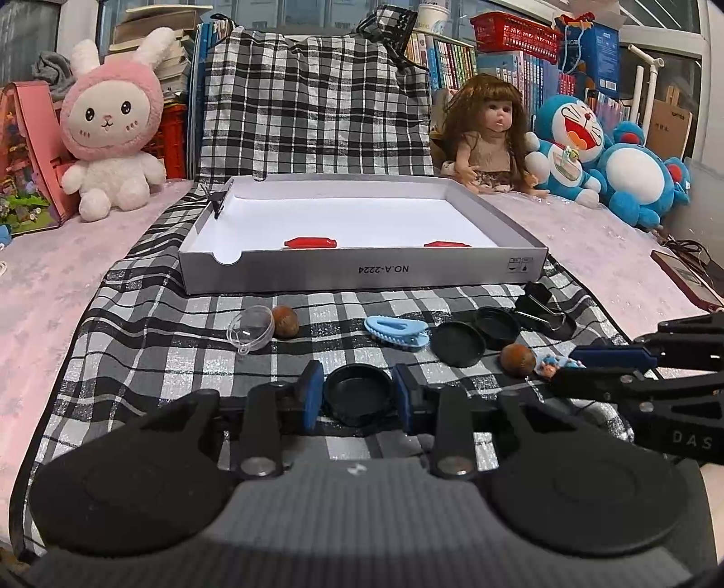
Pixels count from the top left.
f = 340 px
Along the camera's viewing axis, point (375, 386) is 16.1 centimeters out.
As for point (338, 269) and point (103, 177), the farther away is point (103, 177).
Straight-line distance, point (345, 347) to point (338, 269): 6.3 centimeters.
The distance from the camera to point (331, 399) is 15.3 centimeters.
